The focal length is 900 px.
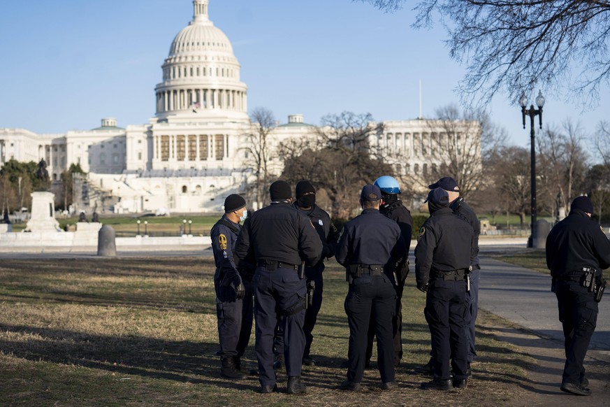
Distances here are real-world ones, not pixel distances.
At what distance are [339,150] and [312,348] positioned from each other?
1696 inches

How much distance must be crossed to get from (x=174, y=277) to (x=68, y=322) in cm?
978

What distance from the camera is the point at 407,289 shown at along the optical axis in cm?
2016

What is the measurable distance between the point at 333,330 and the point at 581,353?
492cm

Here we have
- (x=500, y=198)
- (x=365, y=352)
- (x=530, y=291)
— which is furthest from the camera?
(x=500, y=198)

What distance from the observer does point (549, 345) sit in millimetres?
11492

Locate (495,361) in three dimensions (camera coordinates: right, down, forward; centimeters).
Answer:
(213, 176, 1012)

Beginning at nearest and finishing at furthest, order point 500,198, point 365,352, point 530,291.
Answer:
point 365,352 < point 530,291 < point 500,198

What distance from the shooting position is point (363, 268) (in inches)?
332

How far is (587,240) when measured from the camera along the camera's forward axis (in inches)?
342

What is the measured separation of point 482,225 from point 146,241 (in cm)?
2014

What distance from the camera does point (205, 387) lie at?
338 inches

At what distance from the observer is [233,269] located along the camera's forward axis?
29.6ft

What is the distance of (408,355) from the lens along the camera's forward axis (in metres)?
10.5

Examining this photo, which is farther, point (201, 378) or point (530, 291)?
point (530, 291)

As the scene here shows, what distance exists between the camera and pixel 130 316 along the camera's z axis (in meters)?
14.0

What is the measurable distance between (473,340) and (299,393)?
229 centimetres

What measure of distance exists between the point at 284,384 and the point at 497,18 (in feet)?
25.5

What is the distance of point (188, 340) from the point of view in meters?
11.7

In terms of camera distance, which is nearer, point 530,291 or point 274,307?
point 274,307

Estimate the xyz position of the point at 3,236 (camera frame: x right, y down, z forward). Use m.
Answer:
(-15.47, 1.67, 46.34)

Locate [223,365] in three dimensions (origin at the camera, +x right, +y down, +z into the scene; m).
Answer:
(-0.82, 1.63, 9.11)

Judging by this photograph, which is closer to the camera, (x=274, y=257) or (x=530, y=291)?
(x=274, y=257)
